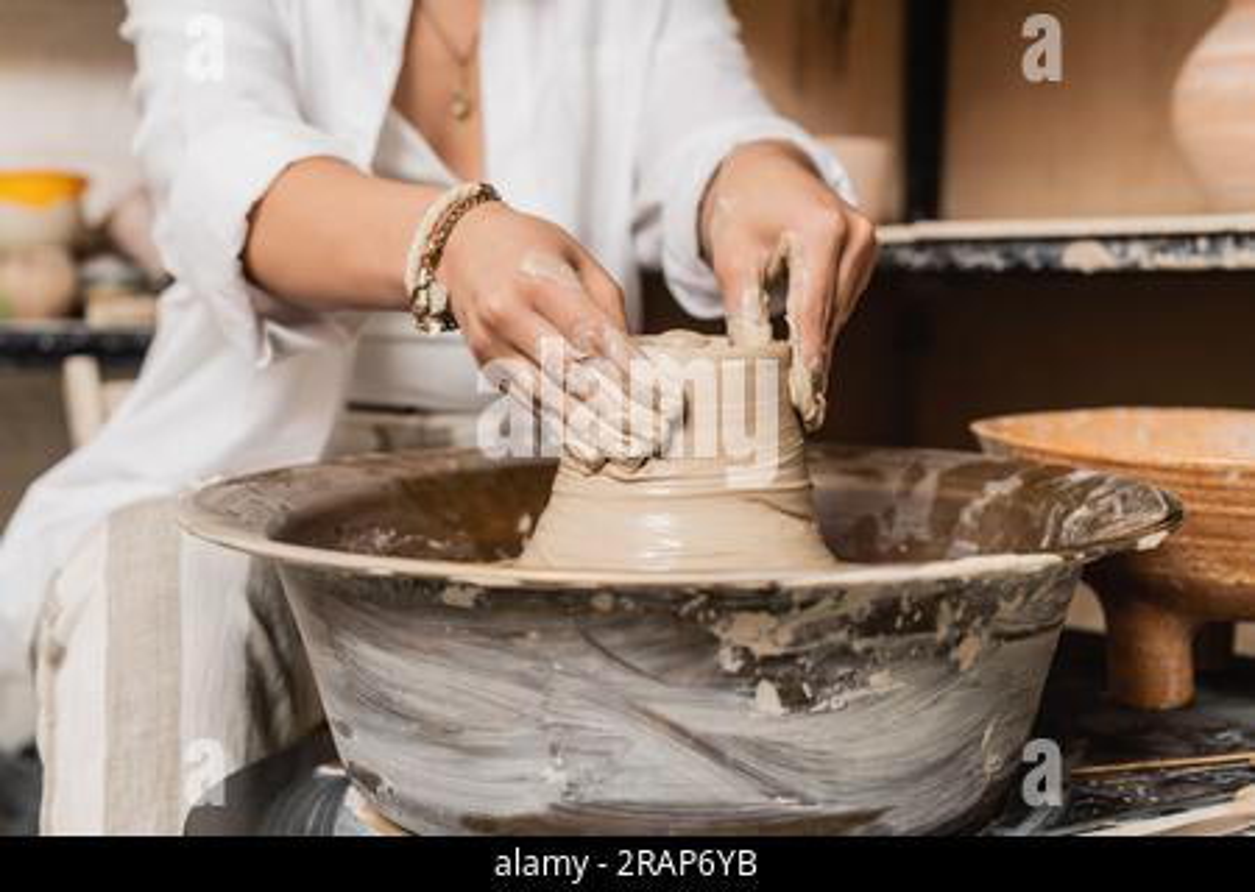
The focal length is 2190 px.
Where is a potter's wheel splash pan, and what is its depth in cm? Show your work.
Position in the image: (684, 650)
Opposite edges: (182, 517), (1052, 642)
Size in pixels = √((1052 - 182)² + (642 - 517)²) = 879 px
Real size ≈ 38.3 cm
Depth = focal length × real size / size in pixels = 2190 × 38.3 / 879 = 95.4 cm
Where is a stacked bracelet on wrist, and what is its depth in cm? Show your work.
Position in the image: (433, 252)
Opposite edges: (419, 330), (458, 188)
Size in pixels = √((458 - 419)² + (330 - 188)²) = 147 px
Real size ≈ 7.4 cm
Depth = focal length × real size / size in pixels = 2190 × 7.4 / 147 = 110.2 cm
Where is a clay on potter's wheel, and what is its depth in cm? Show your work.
Position in the image: (695, 478)
Opposite edges: (525, 567), (796, 416)
Size in pixels = √((796 - 525)² + (567 - 416)²) = 310 px
Real size ≈ 15.2 cm
Depth = focal length × real size / size in pixels = 2190 × 15.2 / 310 = 107.4 cm
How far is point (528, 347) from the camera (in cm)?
103.1
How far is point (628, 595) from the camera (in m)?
0.902
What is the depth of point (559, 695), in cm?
93.9
